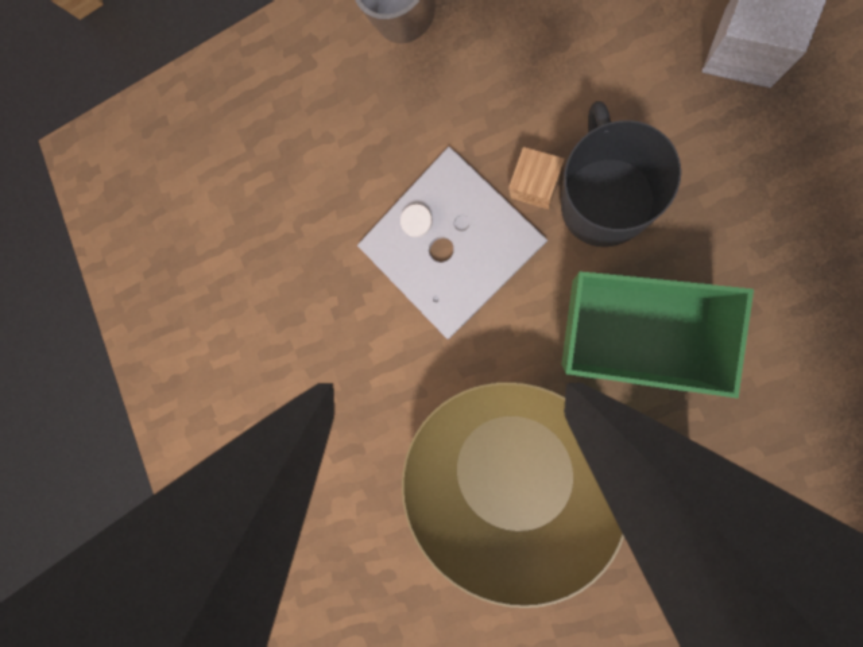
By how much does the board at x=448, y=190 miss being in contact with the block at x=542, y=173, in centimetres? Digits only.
0.6

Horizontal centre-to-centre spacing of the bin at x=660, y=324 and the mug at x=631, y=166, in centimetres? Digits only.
11.6

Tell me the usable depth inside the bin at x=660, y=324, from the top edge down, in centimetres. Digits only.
7.6

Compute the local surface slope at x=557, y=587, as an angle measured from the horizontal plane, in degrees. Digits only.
71

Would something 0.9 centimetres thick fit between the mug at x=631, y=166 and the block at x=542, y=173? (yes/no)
no

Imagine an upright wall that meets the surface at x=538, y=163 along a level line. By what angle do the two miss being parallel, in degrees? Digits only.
90

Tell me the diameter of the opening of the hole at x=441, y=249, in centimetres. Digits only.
2.5

